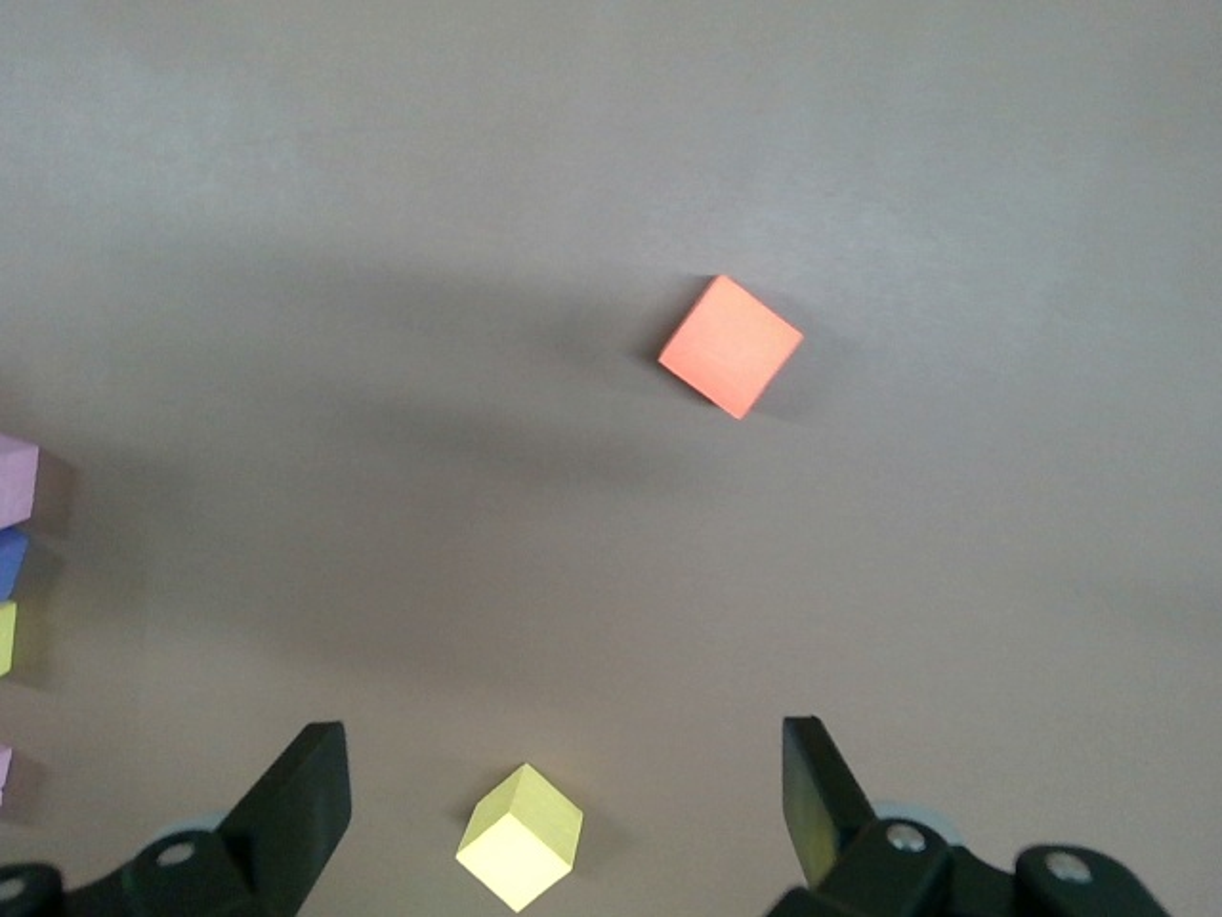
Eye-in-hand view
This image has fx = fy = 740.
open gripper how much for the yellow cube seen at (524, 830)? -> roughly 0.085 metres
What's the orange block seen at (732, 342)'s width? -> It's about 0.060 metres across.
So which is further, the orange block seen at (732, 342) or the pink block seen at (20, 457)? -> The pink block is further.
